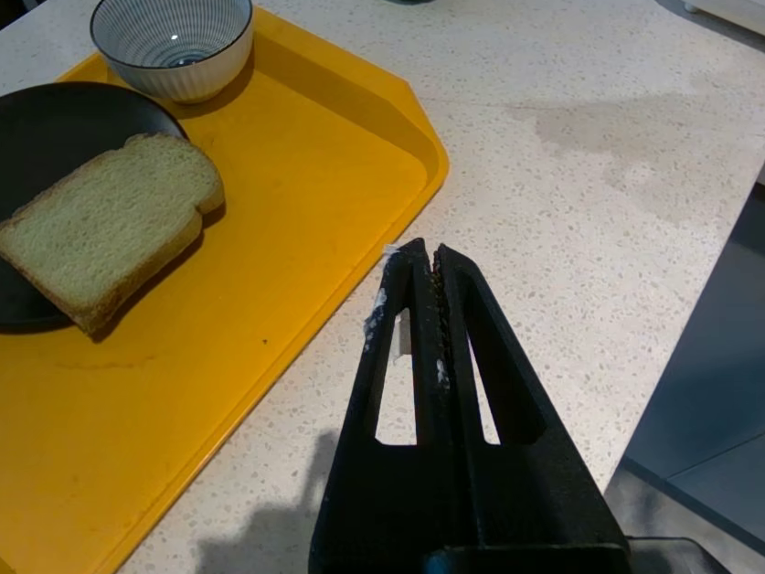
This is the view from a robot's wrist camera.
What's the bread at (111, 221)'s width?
About 13.4 cm.
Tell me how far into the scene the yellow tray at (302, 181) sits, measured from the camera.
Close to 43.6 cm.
